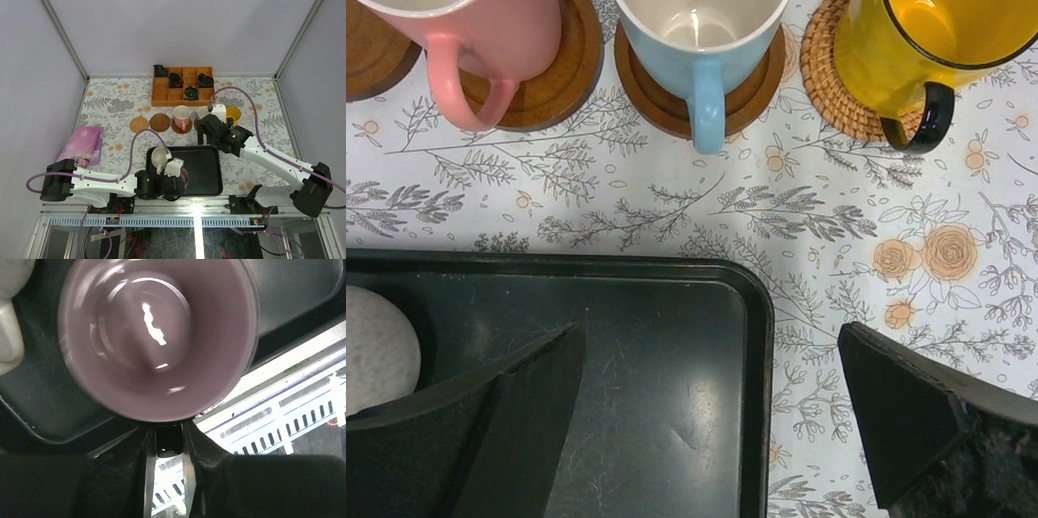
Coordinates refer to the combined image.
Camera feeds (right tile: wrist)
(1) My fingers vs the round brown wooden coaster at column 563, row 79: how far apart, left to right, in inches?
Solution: left 3.8 in
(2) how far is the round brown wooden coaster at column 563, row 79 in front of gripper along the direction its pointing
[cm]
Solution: 19.3 cm
